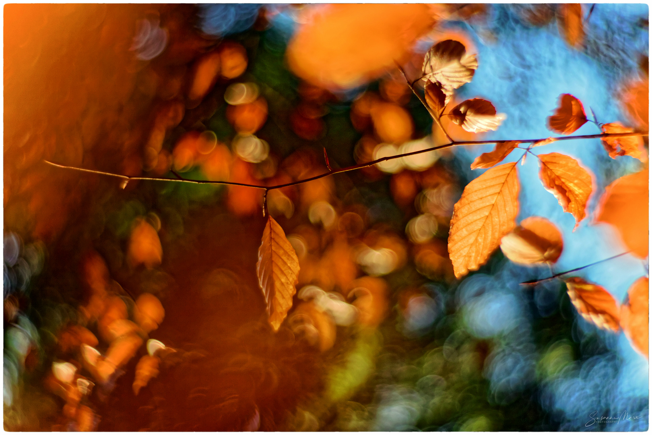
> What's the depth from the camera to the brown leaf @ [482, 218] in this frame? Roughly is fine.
0.29 meters
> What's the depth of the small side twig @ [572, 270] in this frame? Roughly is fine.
0.31 meters
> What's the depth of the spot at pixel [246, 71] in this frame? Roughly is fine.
0.31 meters
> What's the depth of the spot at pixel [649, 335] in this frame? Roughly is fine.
0.31 meters
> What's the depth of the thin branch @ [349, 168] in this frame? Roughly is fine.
0.31 meters
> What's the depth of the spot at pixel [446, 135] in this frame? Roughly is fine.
0.30 meters
